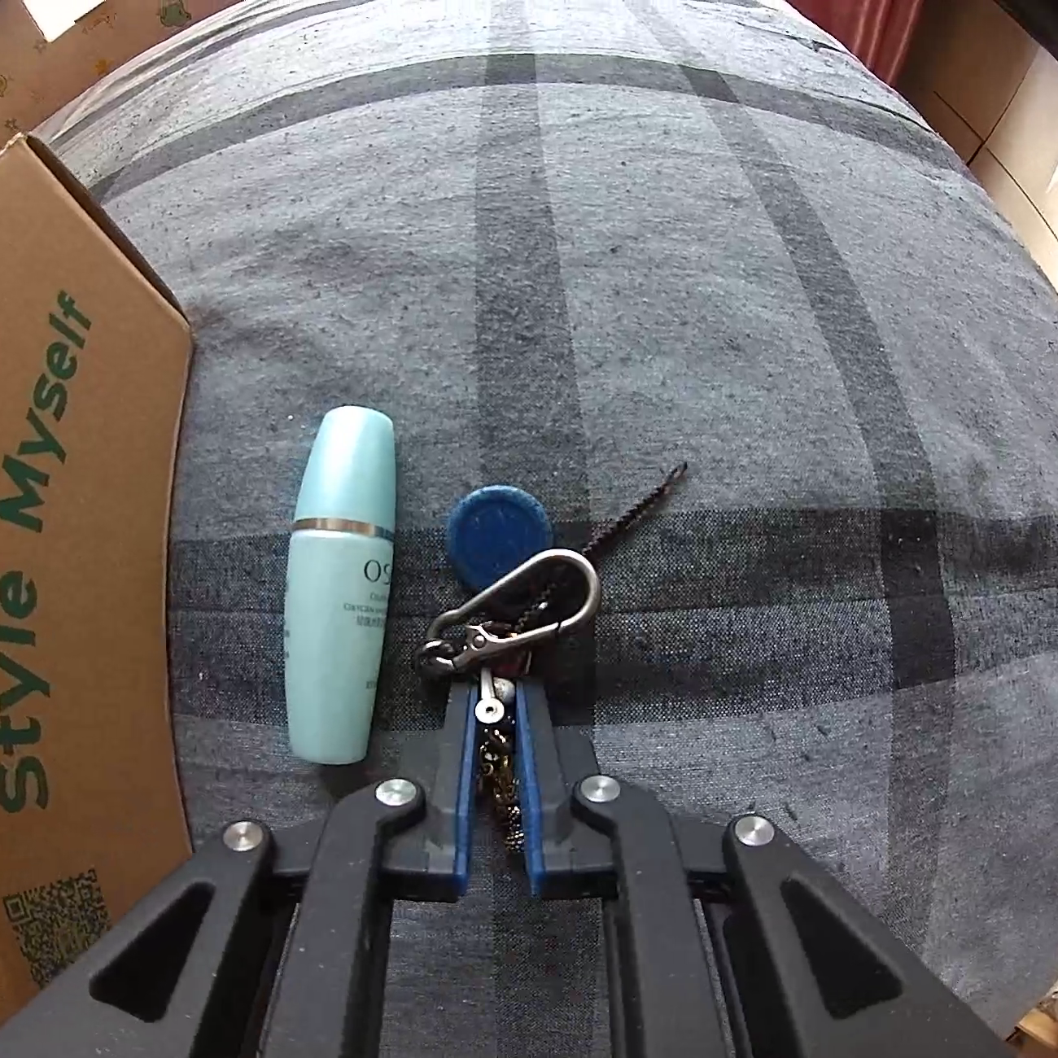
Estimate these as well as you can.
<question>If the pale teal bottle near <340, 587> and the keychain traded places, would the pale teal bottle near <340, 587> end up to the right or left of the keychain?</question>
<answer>right</answer>
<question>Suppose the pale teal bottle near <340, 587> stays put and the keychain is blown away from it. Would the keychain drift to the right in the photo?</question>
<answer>yes</answer>
